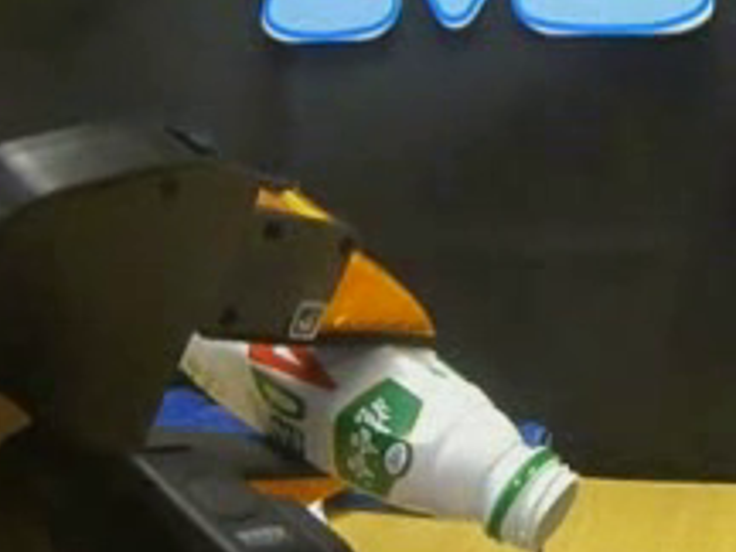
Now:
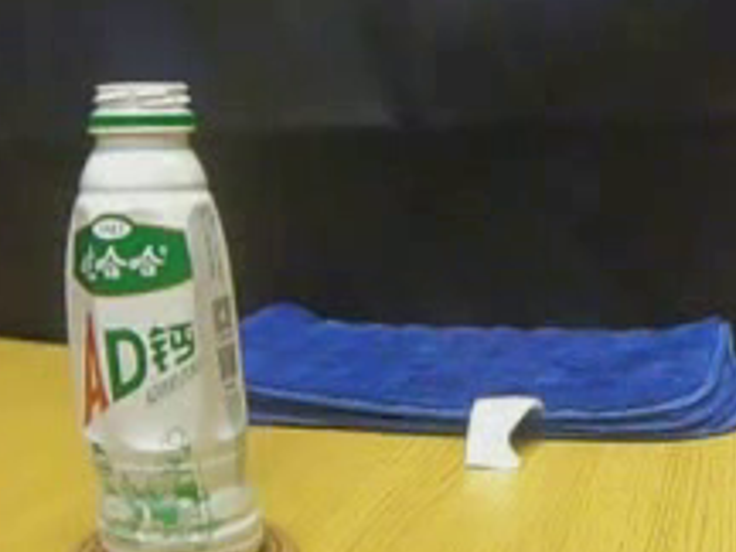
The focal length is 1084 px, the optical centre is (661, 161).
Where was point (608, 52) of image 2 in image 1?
[447, 194]
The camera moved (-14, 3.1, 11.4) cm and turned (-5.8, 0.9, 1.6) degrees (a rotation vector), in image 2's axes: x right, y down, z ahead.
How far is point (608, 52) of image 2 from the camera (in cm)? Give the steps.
Same point in image 1: (447, 194)
Lens distortion: too large to triangulate
Depth by eye ≈ 69.3 cm
